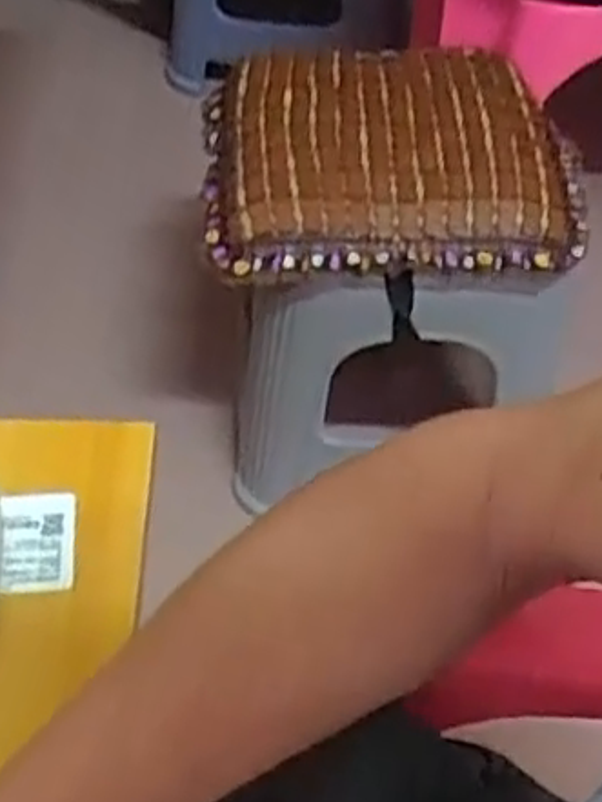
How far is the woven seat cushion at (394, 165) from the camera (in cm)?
90.6
